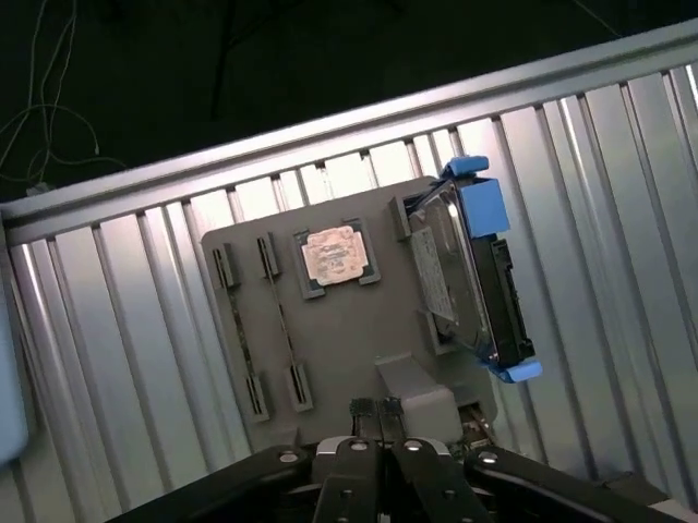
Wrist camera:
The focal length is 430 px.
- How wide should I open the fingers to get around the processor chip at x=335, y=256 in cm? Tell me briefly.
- roughly 4.8 cm
